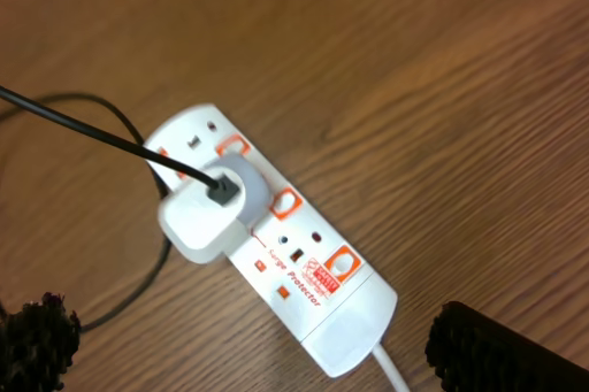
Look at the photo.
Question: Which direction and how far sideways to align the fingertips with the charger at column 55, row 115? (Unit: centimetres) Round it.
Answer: 8 to the left

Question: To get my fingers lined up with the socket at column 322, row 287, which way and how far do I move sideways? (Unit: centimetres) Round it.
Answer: 4 to the right

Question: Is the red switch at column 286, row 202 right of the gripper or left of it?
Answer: right

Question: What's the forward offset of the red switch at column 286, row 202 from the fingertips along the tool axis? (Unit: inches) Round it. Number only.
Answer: 6

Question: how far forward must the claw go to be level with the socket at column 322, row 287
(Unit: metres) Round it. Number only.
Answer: 0.11

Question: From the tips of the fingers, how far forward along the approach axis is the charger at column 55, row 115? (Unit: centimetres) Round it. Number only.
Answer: 8

